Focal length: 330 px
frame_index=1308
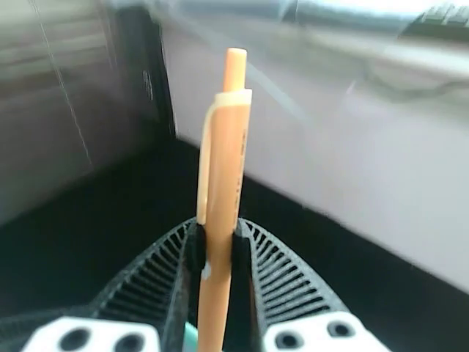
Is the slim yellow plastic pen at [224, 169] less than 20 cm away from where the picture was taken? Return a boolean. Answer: True
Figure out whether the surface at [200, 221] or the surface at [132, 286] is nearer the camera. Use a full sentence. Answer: Between the surface at [132, 286] and the surface at [200, 221], the lens is nearest to the surface at [132, 286].
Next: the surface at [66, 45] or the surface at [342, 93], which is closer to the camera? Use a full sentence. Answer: In the depth comparison of the surface at [66, 45] and the surface at [342, 93], the closer one is the surface at [342, 93].
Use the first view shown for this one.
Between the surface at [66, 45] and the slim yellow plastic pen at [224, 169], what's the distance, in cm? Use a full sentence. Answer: The distance from the surface at [66, 45] to the slim yellow plastic pen at [224, 169] is 53.3 cm.
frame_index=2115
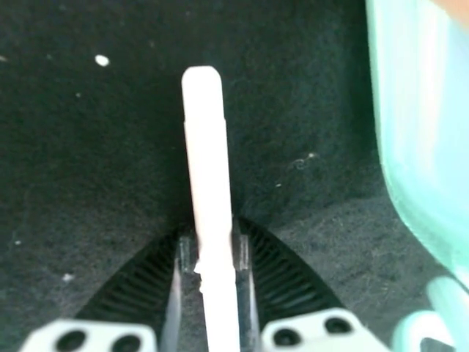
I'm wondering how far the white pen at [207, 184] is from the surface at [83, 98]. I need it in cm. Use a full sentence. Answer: The Euclidean distance from the surface at [83, 98] to the white pen at [207, 184] measures 4.9 cm.
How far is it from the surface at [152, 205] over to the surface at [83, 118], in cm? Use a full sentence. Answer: In the real scene, the surface at [152, 205] and the surface at [83, 118] are separated by 3.8 cm, point to point.
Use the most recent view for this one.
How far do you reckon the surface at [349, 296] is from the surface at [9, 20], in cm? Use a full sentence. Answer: Taking depth into account, the surface at [349, 296] and the surface at [9, 20] are 17.4 cm apart.
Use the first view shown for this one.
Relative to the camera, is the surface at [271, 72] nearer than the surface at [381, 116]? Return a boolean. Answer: False
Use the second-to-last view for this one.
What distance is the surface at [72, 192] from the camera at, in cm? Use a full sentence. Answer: By my estimate, the surface at [72, 192] is 61.3 cm from the camera.
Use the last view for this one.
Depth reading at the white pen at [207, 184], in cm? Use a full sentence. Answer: Along the camera's viewing axis, the white pen at [207, 184] is 12.1 cm out.
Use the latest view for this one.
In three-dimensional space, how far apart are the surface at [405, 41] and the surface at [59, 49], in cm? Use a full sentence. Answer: The straight-line distance between the surface at [405, 41] and the surface at [59, 49] is 11.4 cm.
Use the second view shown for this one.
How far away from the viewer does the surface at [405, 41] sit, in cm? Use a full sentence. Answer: From where the picture was taken, the surface at [405, 41] is about 11.9 cm away.
